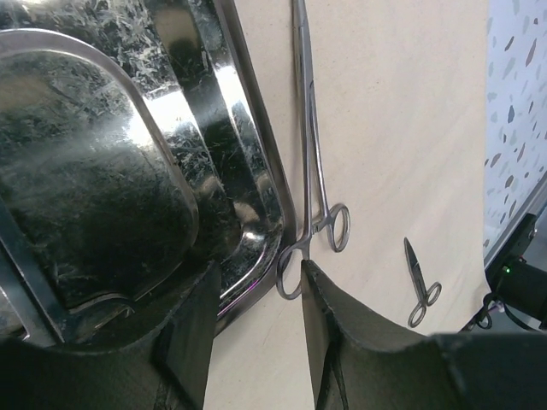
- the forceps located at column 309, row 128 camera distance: 15.7 centimetres
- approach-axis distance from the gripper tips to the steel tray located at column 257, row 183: 2.5 centimetres
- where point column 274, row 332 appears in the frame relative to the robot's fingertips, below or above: below
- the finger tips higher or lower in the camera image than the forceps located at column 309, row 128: lower
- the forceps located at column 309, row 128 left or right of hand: right
